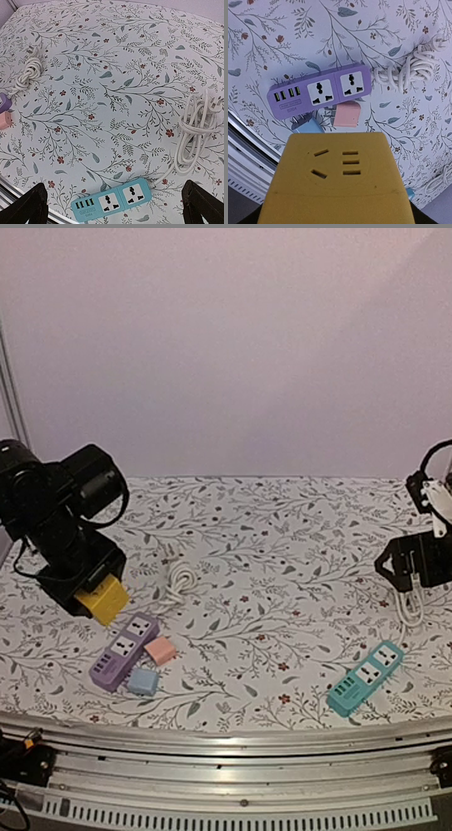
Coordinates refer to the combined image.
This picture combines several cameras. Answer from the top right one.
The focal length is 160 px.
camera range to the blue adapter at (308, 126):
249mm
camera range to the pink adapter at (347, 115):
258mm
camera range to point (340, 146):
77mm
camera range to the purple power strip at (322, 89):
228mm
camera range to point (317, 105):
235mm
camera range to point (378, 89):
286mm
